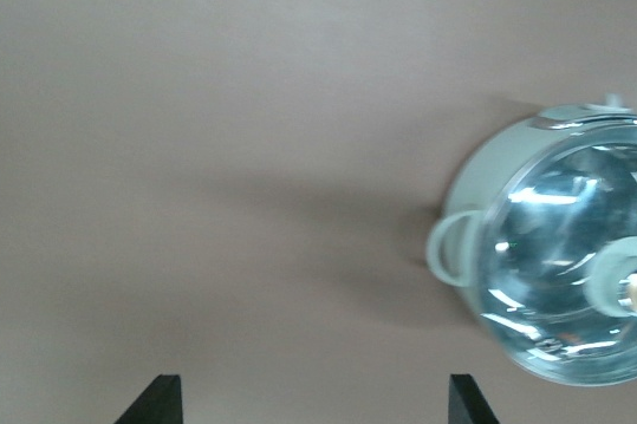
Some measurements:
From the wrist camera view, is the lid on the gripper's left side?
no
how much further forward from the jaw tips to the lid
Roughly 19.8 centimetres.
